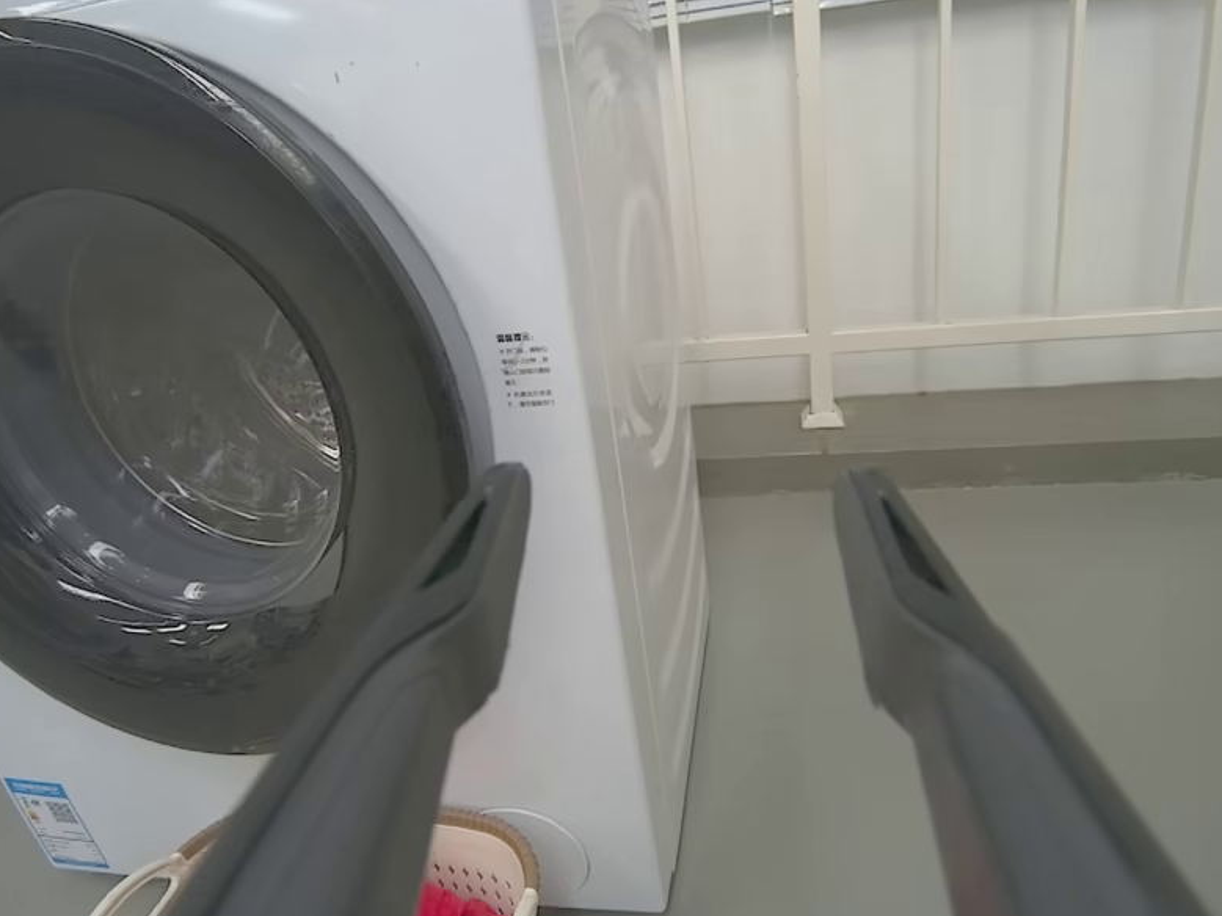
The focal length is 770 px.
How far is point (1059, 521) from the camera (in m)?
1.085
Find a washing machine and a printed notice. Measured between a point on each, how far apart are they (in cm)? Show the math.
Washing machine: pixel (167, 69), depth ≈ 36.2 cm
Printed notice: pixel (523, 356), depth ≈ 44.4 cm
Difference across the image ≈ 21.0 cm
Depth difference = 44.4 - 36.2 = 8.2 cm
Straight-line distance = √(difference across the image² + depth difference²) = √(21.0² + 8.2²) = 22.5 cm
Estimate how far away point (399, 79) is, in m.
0.382
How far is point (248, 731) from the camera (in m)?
0.516
